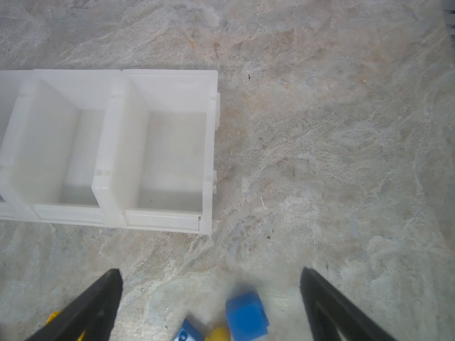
**Forward gap along the approach axis between gripper tips and the smooth blue lego near (x=245, y=313)?**
0.063 m

**In the wrist camera image, does the gripper need to move up or down to point straight at the smooth blue lego near (x=245, y=313)?**
down

**which way to nudge the arm for the smooth blue lego near (x=245, y=313), left or right**
right

